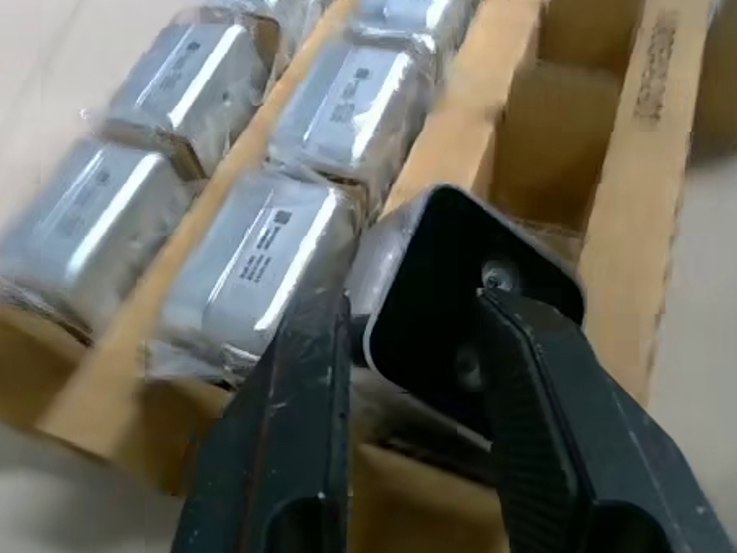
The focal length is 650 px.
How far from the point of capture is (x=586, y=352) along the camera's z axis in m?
0.078

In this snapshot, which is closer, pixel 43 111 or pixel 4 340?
pixel 4 340

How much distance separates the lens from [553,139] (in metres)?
0.162

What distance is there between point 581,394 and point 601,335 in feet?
0.176

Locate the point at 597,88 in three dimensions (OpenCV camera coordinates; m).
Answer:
(0.054, -0.044, 0.150)

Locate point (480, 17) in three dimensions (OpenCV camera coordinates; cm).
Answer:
(3.2, -7.3, 17.8)

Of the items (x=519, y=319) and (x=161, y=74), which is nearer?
(x=519, y=319)

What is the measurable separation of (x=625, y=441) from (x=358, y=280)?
0.183ft

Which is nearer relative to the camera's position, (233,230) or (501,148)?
(233,230)

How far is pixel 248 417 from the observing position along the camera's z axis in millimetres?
71

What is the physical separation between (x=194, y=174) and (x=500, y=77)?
81 millimetres

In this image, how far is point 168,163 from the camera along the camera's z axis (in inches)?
5.71

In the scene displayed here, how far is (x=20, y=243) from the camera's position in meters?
0.130

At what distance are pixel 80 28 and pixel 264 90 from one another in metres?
0.133

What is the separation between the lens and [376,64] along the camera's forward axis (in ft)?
0.495

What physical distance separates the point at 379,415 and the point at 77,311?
66 mm

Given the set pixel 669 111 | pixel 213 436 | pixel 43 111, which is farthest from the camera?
pixel 43 111

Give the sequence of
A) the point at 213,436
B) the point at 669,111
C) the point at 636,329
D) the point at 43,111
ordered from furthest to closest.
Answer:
the point at 43,111 > the point at 669,111 > the point at 636,329 > the point at 213,436

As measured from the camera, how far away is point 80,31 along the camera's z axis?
0.255 metres

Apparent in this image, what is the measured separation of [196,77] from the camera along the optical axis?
156 mm

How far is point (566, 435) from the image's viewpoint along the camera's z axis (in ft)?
0.217

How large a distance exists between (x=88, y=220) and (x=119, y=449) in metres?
0.048

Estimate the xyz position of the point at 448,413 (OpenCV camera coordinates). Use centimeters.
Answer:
(1.2, 2.1, 9.7)
